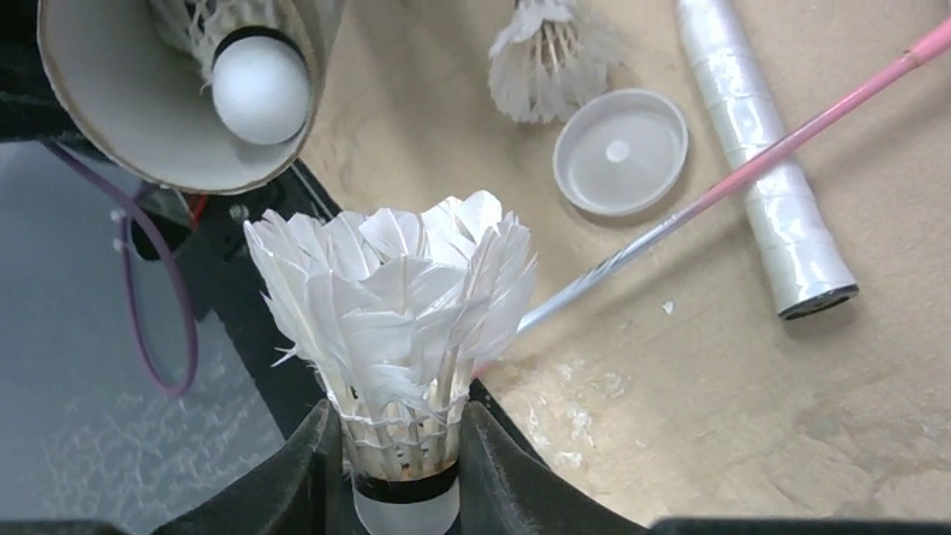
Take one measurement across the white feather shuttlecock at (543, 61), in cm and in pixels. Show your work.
Real size ≈ 6.5 cm
Endpoints: (491, 61), (619, 61)
Size in the image = 619 - 491 = 128 px
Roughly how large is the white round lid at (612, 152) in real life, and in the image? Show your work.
Real size ≈ 6.6 cm
Endpoints: (554, 152), (687, 152)
Size in the image = 687 - 554 = 133 px
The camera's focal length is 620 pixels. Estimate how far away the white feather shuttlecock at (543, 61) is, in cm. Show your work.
Distance from the camera = focal length * real size / size in the image = 620 * 6.5 / 128 = 31.5 cm
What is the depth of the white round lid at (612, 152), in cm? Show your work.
Distance from the camera = focal length * real size / size in the image = 620 * 6.6 / 133 = 30.8 cm
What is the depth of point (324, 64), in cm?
16.6
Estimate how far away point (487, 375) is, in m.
0.341
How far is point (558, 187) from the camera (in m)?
0.335
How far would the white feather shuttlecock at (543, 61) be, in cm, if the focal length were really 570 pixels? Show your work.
Distance from the camera = focal length * real size / size in the image = 570 * 6.5 / 128 = 28.9 cm
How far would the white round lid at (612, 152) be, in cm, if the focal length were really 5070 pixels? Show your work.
Distance from the camera = focal length * real size / size in the image = 5070 * 6.6 / 133 = 251.6 cm
